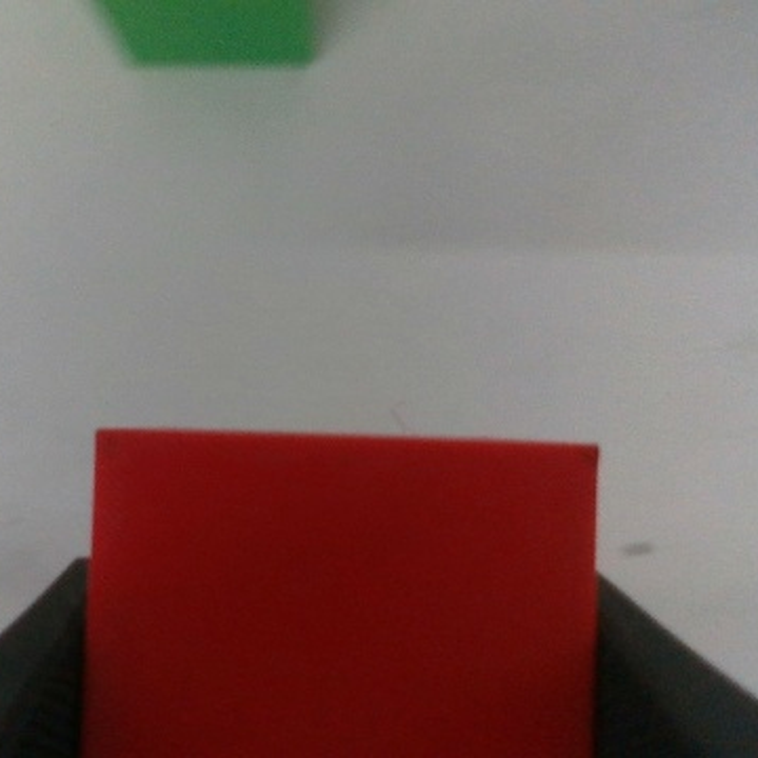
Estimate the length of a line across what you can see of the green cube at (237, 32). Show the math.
True size ≈ 5.1 cm
Endpoints: (118, 32), (310, 32)
Size in the image = 310 − 118 = 192 px
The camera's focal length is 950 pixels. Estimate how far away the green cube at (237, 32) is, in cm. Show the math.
Distance = focal length × true size ÷ size in the image = 950 × 5.1 ÷ 192 = 25.2 cm
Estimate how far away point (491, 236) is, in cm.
25.3
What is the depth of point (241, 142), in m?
0.260
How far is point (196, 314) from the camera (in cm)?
25.8
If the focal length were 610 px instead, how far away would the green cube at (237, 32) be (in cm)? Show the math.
Distance = focal length × true size ÷ size in the image = 610 × 5.1 ÷ 192 = 16.2 cm
